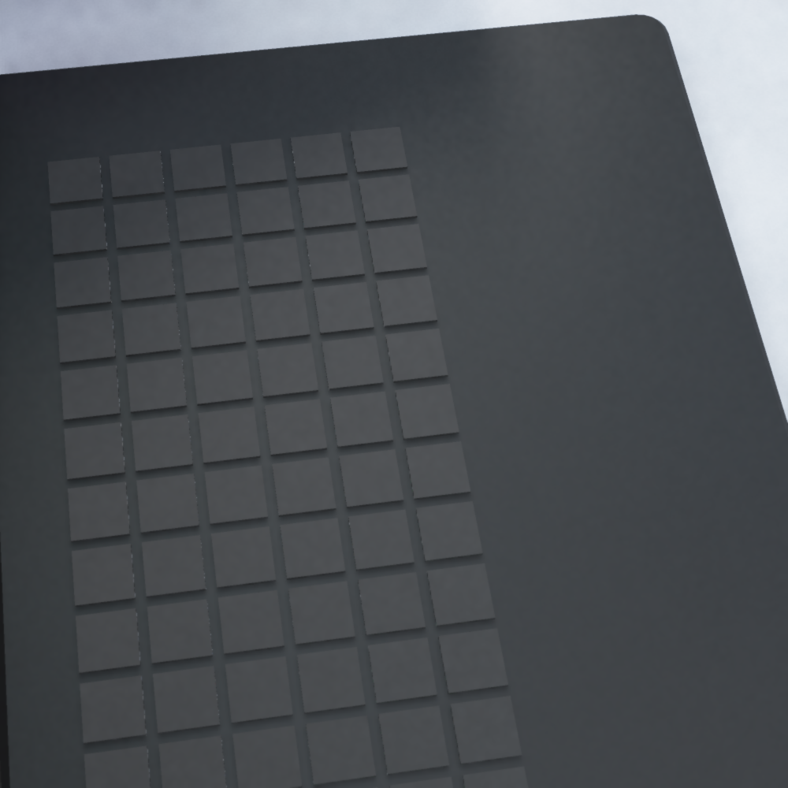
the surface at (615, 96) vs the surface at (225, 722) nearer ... The surface at (225, 722)
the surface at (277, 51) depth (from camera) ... 0.533 metres
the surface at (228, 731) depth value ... 0.421 metres
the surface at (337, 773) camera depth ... 0.415 metres
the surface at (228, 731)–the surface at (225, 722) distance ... 0.003 metres
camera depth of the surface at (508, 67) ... 0.533 metres
